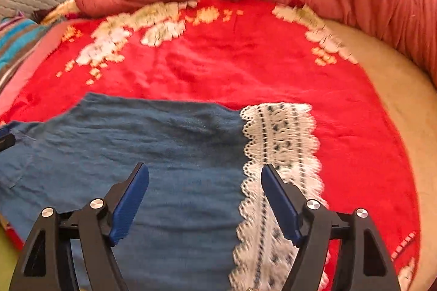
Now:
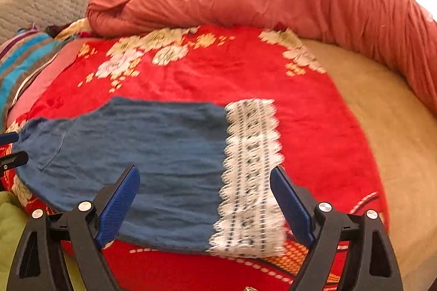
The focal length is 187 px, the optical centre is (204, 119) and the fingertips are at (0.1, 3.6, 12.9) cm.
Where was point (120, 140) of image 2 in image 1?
[93, 159]
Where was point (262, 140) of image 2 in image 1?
[298, 173]
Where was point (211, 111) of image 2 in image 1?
[218, 119]
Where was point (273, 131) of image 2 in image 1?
[312, 158]
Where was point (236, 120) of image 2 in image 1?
[257, 136]
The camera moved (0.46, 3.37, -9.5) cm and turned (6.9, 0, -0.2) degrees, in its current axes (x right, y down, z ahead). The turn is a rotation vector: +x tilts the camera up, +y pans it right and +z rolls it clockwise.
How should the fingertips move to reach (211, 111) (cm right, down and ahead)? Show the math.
Match in image 1: (218, 119)
Lens distortion: small
Without the rotation = (218, 119) rotated by (-6.9, 0, 0.2) degrees = (218, 142)
Parallax in y = 142 - 111 = 31 px
Pixels from centre = 142 - 119 = 23 px
Depth = (focal length * move down - pixels from centre * move ahead) / parallax = (187 * 3.37 - 23 * (-9.5)) / 31 = (630.19 - (-218.5)) / 31 = 848.69 / 31 = 27.4 cm
Right of the camera = (x - centre x) * depth / focal length = (211 - 204) * 27.4 / 187 = 1.0 cm
Down from the camera = (y - centre y) * depth / focal length = (111 - 119) * 27.4 / 187 = -1.2 cm
From the fingertips = (right, down, depth) - fingertips = (1.0, -1.2, 27.4) - (0.1, 3.6, 12.9) = (0.9, -4.8, 14.5) cm
If I closed now, would that point be between the fingertips? no
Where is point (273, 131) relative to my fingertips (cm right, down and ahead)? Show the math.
Match in image 1: (312, 158)
Lens distortion: large, but it has little effect on this depth
Without the rotation = (312, 158) rotated by (-6.9, 0, 0.2) degrees = (315, 183)
Parallax in y = 183 - 131 = 52 px
Pixels from centre = 183 - 119 = 64 px
Depth = (focal length * move down - pixels from centre * move ahead) / parallax = (187 * 3.37 - 64 * (-9.5)) / 52 = (630.19 - (-608)) / 52 = 1238.19 / 52 = 23.8 cm
Right of the camera ≈ 9.2 cm
Down from the camera ≈ 1.7 cm
From the fingertips = (right, down, depth) - fingertips = (9.2, 1.7, 23.8) - (0.1, 3.6, 12.9) = (9.1, -1.9, 10.9) cm
If I closed now, would that point be between the fingertips? no
